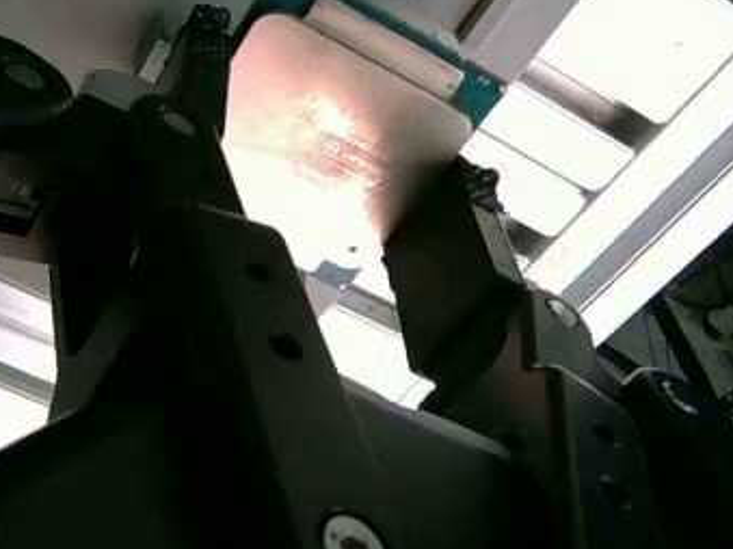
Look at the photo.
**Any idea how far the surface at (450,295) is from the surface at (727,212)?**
12.7 centimeters

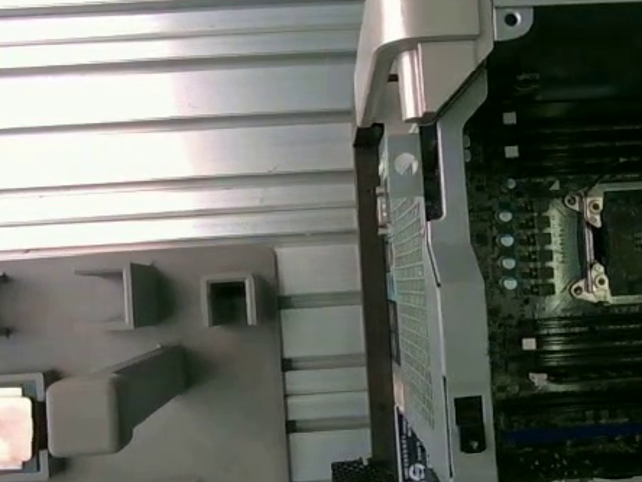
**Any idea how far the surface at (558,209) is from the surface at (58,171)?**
31.9 centimeters

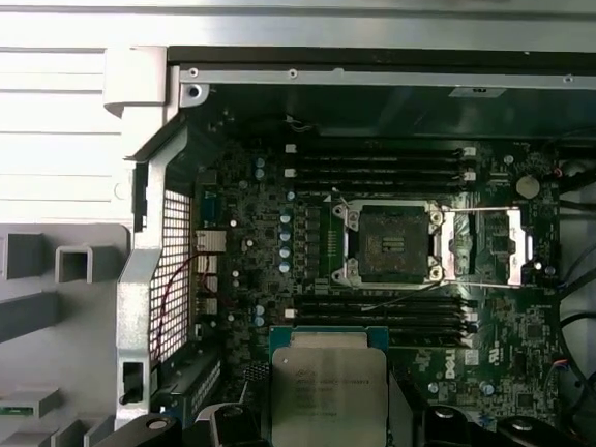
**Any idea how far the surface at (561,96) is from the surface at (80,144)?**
37.7 centimeters

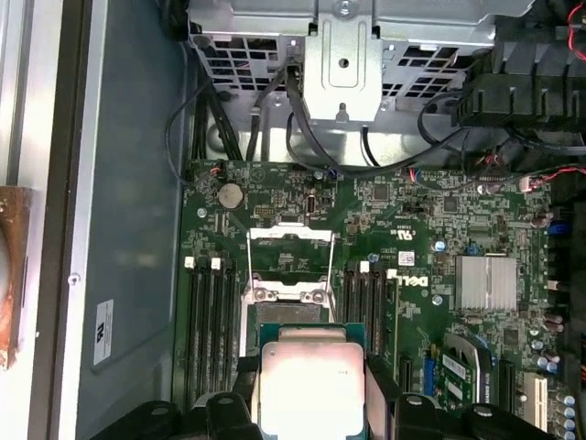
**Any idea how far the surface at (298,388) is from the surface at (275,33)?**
20.2 centimeters

